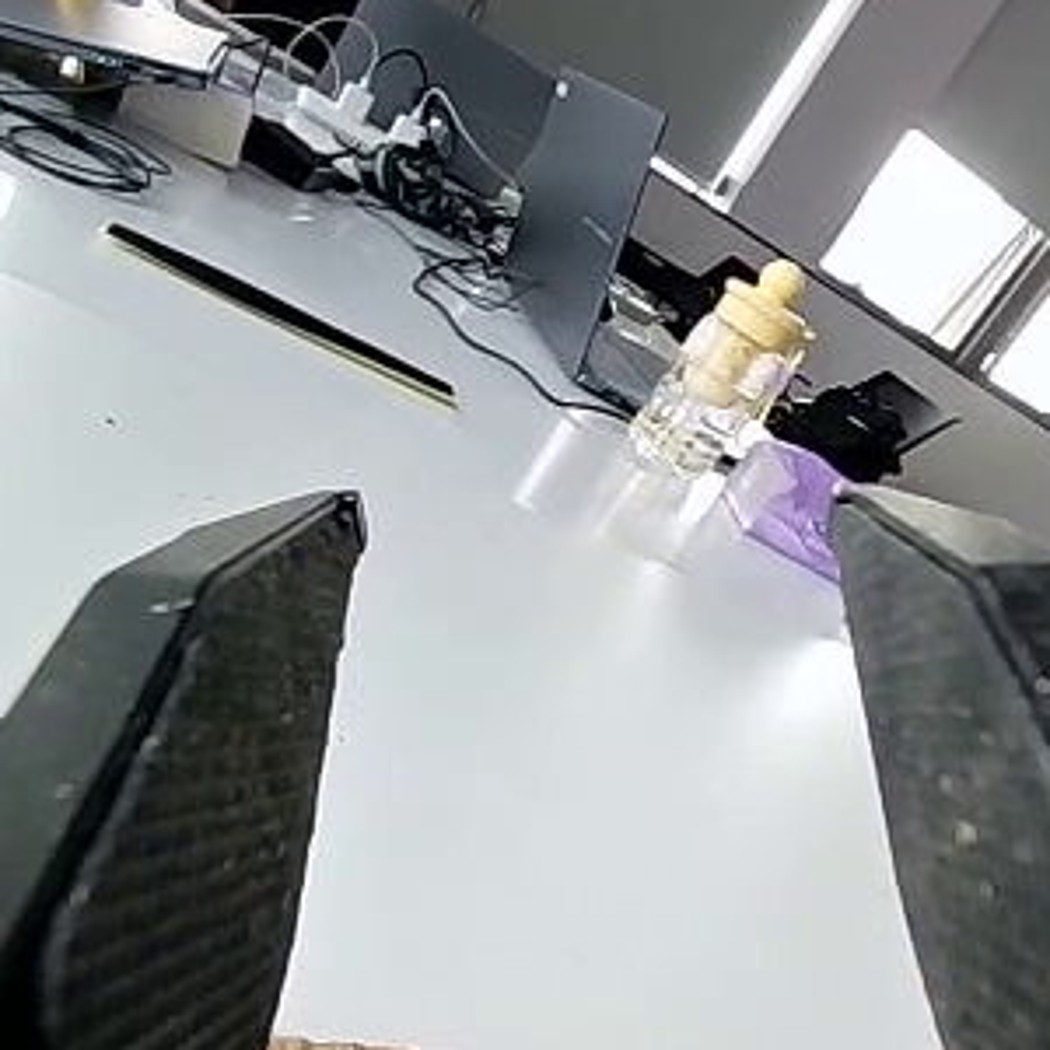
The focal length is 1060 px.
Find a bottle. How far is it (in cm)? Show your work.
Position in the image: (747, 348)
Endpoints: (686, 340), (774, 398)
Size in pixels = √((774 - 686)² + (398 - 340)²) = 105 px
True size ≈ 8.1 cm
Depth = focal length × true size / size in pixels = 1060 × 8.1 / 105 = 81.8 cm
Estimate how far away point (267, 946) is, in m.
0.077
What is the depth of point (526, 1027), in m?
0.256
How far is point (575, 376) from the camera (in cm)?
90.7
